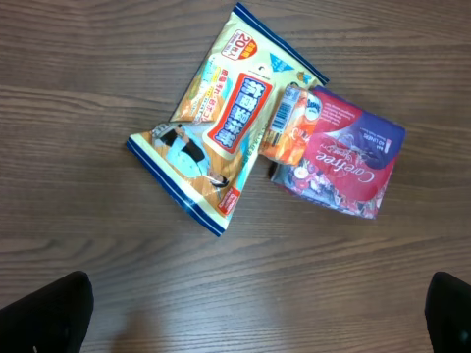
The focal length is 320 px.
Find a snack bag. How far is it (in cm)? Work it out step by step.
Location: (198, 156)
Edges: (169, 193), (287, 46)
Size in the image = √((287 - 169)² + (193 - 46)²) = 189 px
Physical size ≈ 21.4 cm
Depth = focal length × physical size / size in the image = 320 × 21.4 / 189 = 36.2 cm
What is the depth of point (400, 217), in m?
0.450
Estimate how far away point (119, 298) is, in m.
0.371
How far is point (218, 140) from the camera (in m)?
0.351
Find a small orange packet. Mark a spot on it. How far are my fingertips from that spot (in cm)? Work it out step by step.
Where the fingertips would meet: at (249, 290), depth ≈ 9.5 cm
Small orange packet: at (294, 121), depth ≈ 31.0 cm
Ahead = object depth - fingertip depth = 31.0 - 9.5 = 21.5 cm
Right of the fingertips ≈ 4.1 cm
Down from the fingertips ≈ -8.8 cm
Straight-line distance = √(ahead² + right² + down²) = √(21.5² + 4.1² + (-8.8)²) = 23.6 cm
